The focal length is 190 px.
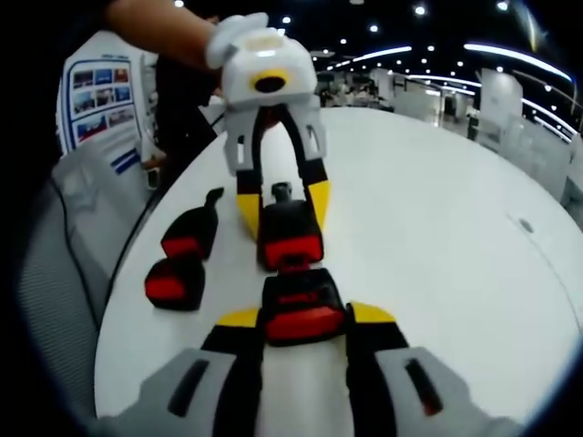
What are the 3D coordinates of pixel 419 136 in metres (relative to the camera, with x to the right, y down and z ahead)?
(0.431, -0.308, 0.532)

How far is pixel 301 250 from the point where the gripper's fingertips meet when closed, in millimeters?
46

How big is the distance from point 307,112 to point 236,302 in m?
0.17

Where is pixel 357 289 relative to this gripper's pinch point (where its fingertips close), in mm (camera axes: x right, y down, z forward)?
(42, -10, 12)

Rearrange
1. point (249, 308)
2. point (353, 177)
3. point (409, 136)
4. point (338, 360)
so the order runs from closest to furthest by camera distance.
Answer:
point (338, 360) < point (249, 308) < point (353, 177) < point (409, 136)

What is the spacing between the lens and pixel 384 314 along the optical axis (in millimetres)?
85

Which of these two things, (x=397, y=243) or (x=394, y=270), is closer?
(x=394, y=270)

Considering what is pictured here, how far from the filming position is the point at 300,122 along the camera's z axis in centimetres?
15.7

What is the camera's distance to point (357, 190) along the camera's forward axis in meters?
0.25

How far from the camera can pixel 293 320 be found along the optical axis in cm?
9.6

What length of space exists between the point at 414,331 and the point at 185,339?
0.551ft

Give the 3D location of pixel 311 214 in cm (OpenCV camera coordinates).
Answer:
(1.2, -0.7, 16.7)

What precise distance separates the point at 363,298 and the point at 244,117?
0.593 ft

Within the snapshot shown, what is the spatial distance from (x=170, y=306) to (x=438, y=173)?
1.472ft

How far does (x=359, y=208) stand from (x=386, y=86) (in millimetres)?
5930

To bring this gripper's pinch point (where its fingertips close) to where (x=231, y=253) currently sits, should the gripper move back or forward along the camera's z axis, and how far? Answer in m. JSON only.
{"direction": "forward", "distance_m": 0.053}

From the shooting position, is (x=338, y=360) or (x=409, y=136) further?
(x=409, y=136)

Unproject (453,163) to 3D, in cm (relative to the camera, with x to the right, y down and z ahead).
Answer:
(38.0, -14.6, 34.0)

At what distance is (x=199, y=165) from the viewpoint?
423 mm

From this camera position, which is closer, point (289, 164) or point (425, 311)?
point (425, 311)

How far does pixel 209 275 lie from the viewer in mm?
157

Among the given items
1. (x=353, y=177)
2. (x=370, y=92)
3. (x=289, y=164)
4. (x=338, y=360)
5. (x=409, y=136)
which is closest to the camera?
(x=338, y=360)

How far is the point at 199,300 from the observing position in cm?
13.0

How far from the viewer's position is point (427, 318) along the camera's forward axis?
106 millimetres

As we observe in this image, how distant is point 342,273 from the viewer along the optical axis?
0.496 feet

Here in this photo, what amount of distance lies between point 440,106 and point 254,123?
6.00 meters

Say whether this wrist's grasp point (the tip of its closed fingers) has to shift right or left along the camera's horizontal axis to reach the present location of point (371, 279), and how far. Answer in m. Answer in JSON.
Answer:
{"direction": "right", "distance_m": 0.056}
